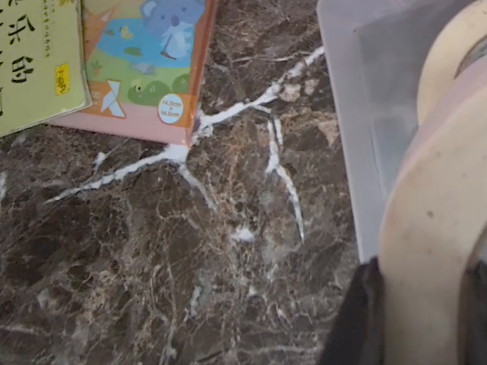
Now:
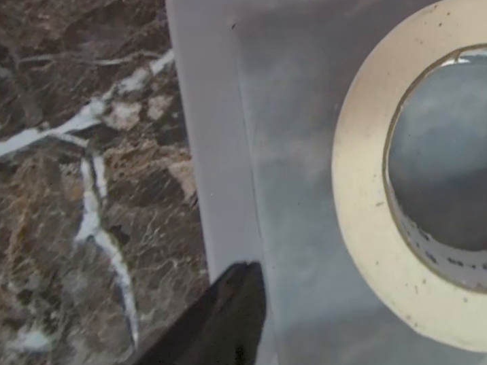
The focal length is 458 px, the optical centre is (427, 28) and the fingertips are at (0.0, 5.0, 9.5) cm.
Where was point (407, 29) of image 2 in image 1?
[462, 18]
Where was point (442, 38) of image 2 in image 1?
[485, 21]
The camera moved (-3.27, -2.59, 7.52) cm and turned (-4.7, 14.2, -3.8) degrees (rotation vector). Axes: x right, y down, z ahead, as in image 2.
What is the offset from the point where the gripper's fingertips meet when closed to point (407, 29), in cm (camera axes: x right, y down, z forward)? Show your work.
In image 1: (462, 18)
Lens distortion: small
With the camera's turn undone = (462, 18) rotated by (4.7, -14.2, 3.8) degrees = (349, -22)
Shift in x = 349 − 407 = -58 px
Pixels from centre = 349 − 427 = -78 px
Depth = (focal length × move right − pixels from centre × move ahead) / shift = (458 × (-3.27) − (-78) × 7.52) / (-58) = (-1497.66 − (-586.56)) / (-58) = -911.1 / (-58) = 15.7 cm
Right of the camera = (x − centre x) × depth / focal length = (407 − 427) × 15.7 / 458 = -0.7 cm
Down from the camera = (y − centre y) × depth / focal length = (29 − 28) × 15.7 / 458 = 0.0 cm
Offset = (right, down, depth) − fingertips = (-0.7, 0.0, 15.7) − (0.0, 5.0, 9.5) = (-0.7, -5.0, 6.2) cm
Would the fingertips close on that exact spot? no
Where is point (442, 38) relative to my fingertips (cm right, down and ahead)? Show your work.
In image 1: (485, 21)
Lens distortion: small
With the camera's turn undone = (485, 21) rotated by (4.7, -14.2, 3.8) degrees = (373, -17)
Shift in x = 373 − 442 = -69 px
Pixels from centre = 373 − 427 = -54 px
Depth = (focal length × move right − pixels from centre × move ahead) / shift = (458 × (-3.27) − (-54) × 7.52) / (-69) = (-1497.66 − (-406.08)) / (-69) = -1091.58 / (-69) = 15.8 cm
Right of the camera = (x − centre x) × depth / focal length = (442 − 427) × 15.8 / 458 = 0.5 cm
Down from the camera = (y − centre y) × depth / focal length = (38 − 28) × 15.8 / 458 = 0.3 cm
Offset = (right, down, depth) − fingertips = (0.5, 0.3, 15.8) − (0.0, 5.0, 9.5) = (0.5, -4.7, 6.3) cm
Would the fingertips close on that exact spot? no
